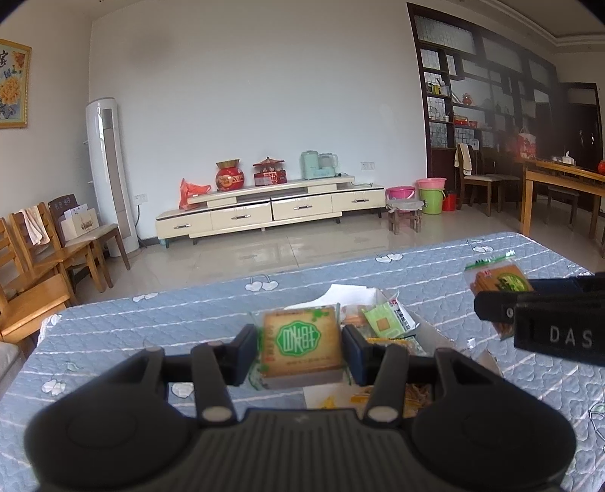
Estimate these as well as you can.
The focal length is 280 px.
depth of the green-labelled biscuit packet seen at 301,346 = 12 cm
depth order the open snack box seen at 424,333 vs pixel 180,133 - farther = pixel 180,133
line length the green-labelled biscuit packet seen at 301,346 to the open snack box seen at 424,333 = 26 cm
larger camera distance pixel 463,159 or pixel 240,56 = pixel 463,159
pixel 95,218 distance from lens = 195 cm
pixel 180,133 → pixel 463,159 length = 304 cm
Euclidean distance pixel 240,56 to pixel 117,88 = 139 cm
